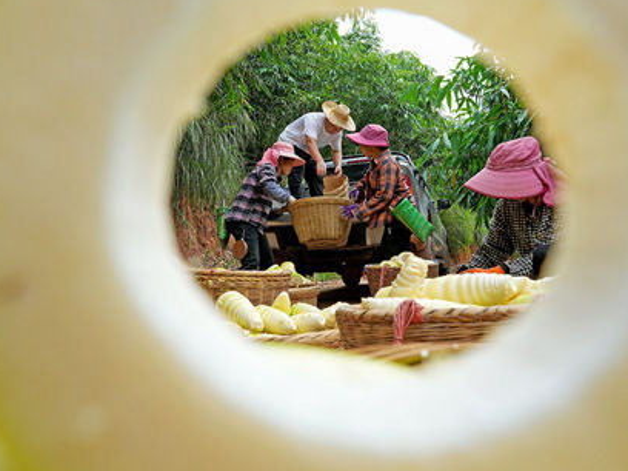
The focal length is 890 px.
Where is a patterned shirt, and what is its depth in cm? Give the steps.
Location: (514, 236)
Edge pixels: (460, 268), (548, 207)
Span in pixels = √((548 − 460)² + (268 − 207)²) = 107 px
Real span ≈ 45.5 cm
Depth = focal length × real span ÷ span in pixels = 890 × 45.5 ÷ 107 = 378.5 cm
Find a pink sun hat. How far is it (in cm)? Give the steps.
Location: (516, 173)
Edge pixels: (467, 180), (551, 171)
Span in pixels = √((551 − 467)² + (180 − 171)²) = 84 px
Real span ≈ 34.2 cm
Depth = focal length × real span ÷ span in pixels = 890 × 34.2 ÷ 84 = 362.4 cm
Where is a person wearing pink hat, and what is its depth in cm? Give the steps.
Location: (516, 208)
Edge pixels: (510, 274), (524, 136)
Span in pixels = √((524 − 510)² + (274 − 136)²) = 139 px
Real span ≈ 56.7 cm
Depth = focal length × real span ÷ span in pixels = 890 × 56.7 ÷ 139 = 363.0 cm
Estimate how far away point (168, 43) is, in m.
0.76
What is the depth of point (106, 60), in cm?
75.2
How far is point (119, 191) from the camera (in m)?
0.76
